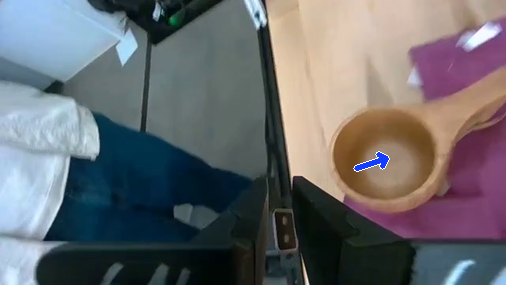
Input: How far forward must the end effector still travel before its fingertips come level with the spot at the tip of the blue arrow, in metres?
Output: 0.149 meters
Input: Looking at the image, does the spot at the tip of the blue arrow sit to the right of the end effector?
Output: yes
